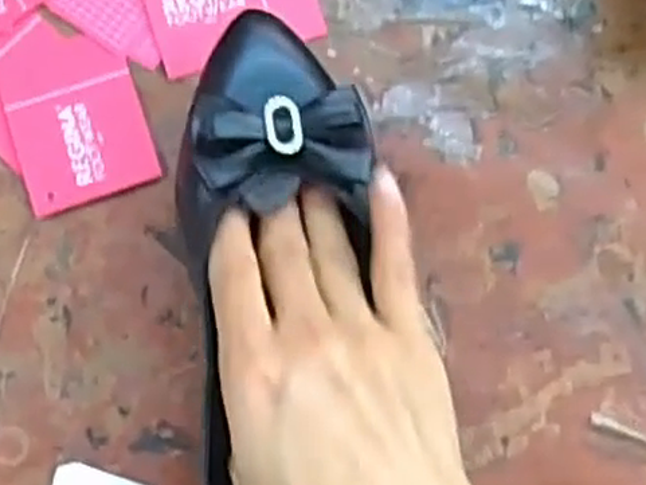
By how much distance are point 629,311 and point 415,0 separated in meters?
0.16

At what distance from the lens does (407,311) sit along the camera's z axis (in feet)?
1.09

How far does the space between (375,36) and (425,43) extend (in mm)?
22

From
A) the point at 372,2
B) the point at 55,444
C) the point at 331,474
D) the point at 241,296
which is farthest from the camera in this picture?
the point at 372,2

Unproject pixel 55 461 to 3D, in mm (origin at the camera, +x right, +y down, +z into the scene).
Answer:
(-107, 87, 369)

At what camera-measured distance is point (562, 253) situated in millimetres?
398

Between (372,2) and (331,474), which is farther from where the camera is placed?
(372,2)

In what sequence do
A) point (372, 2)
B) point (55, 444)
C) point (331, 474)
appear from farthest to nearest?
1. point (372, 2)
2. point (55, 444)
3. point (331, 474)

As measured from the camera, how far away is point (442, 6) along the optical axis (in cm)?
41.1

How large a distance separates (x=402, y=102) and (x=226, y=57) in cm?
8.7

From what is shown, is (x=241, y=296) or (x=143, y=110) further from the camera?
(x=143, y=110)

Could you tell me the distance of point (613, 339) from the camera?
39.6 centimetres

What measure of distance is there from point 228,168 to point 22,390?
13.0cm

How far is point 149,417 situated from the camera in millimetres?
376

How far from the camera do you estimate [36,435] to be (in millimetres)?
370

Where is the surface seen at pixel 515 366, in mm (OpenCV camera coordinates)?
(77, 49, 390)

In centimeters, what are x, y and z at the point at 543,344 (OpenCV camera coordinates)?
(8.9, 4.1, 39.3)

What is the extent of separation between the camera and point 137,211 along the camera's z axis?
385 millimetres

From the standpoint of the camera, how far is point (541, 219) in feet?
1.31

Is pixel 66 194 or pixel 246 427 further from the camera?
pixel 66 194

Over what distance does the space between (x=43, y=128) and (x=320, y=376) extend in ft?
0.55

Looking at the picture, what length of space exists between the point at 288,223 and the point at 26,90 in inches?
5.21

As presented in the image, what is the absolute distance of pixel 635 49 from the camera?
0.41 meters
